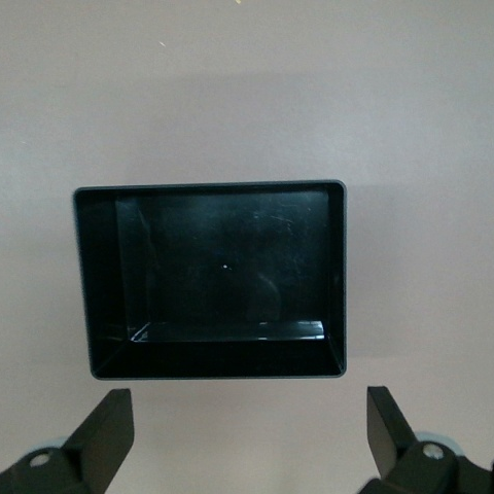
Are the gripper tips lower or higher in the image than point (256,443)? Higher
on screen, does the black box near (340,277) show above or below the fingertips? Above
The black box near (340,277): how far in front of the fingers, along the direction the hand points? 332 mm
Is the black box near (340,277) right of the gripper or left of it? Right
